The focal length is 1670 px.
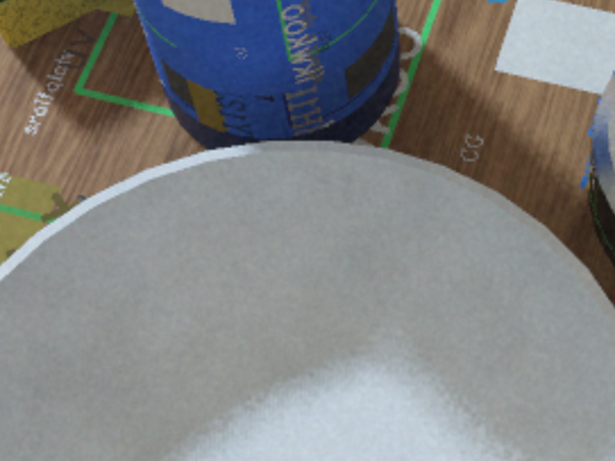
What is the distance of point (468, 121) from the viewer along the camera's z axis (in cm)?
47.6

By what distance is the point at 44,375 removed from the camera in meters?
0.431

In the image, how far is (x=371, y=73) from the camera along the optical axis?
0.457 m

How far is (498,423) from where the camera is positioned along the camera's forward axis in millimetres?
423

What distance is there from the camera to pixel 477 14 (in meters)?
0.493

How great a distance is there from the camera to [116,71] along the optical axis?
0.496 meters
